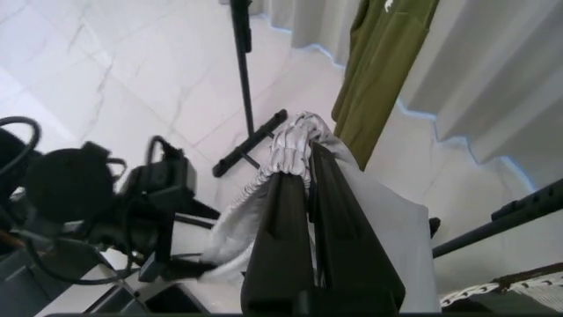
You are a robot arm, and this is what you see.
Need the camera-distance difference: the spot at 36,18 minus the spot at 295,14. (Unit: metres) A rough figure will do.
Answer:
0.2
Distance from camera to the spot at 171,58: does it exceed 0.63 m? Answer yes or no.
Answer:
yes
Tell me the distance between the spot at 268,72 and the spot at 36,18. (Unit: metres) A rough figure will do.
Answer:
1.3
Checking: how far is the spot at 146,143 from my camera right now? (Unit: metres) A rough figure will do.
Answer:
1.2
Camera distance of the spot at 230,135? (Unit: metres) A rough figure will do.
Answer:
1.2
Give me the depth of the spot at 268,72. (Unit: metres) A rough figure will do.
Answer:
1.4
